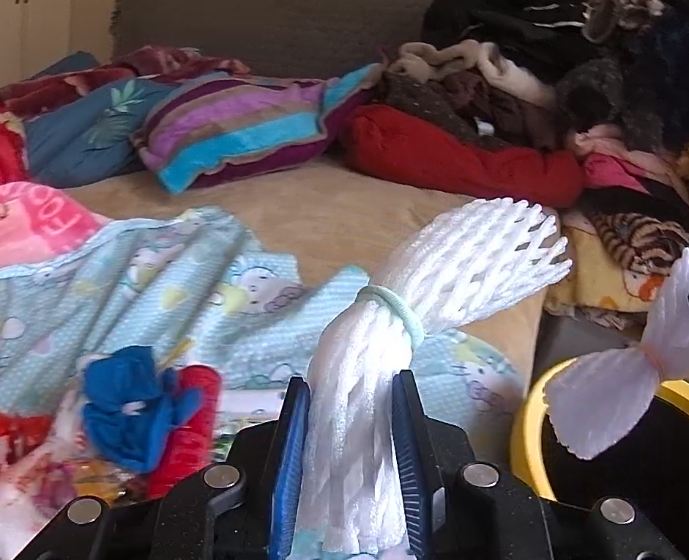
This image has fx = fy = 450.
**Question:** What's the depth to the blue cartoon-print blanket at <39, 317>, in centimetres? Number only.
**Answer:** 37.6

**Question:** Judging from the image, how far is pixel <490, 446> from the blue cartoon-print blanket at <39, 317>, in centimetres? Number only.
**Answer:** 43.4

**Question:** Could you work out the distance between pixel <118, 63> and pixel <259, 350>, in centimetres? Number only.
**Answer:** 126.8

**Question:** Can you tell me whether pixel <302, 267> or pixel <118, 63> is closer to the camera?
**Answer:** pixel <302, 267>

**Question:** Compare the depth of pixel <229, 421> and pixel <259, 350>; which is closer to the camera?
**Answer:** pixel <229, 421>

